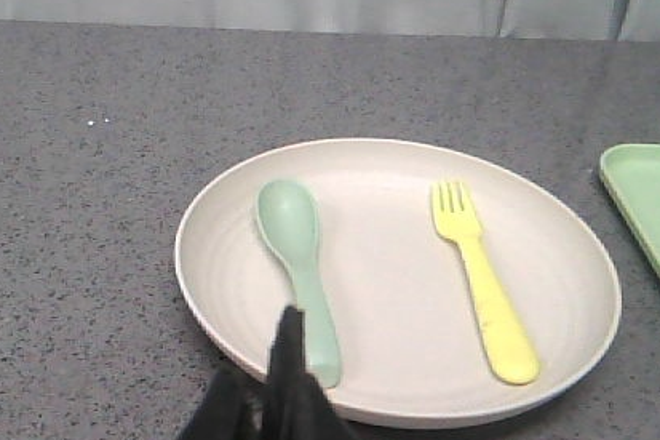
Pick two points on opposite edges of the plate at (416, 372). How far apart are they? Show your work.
Actual span: about 21.5 cm
Edges: (175, 254), (618, 313)
Apparent span = sqrt((618 - 175)^2 + (313 - 254)^2) = 447 px
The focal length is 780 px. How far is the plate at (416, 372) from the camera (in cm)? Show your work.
Distance = focal length * actual span / apparent span = 780 * 21.5 / 447 = 37.5 cm
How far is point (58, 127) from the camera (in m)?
0.553
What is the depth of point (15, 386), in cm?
36.1
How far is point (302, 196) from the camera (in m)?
0.451
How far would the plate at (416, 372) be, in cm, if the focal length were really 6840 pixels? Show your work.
Distance = focal length * actual span / apparent span = 6840 * 21.5 / 447 = 329.0 cm
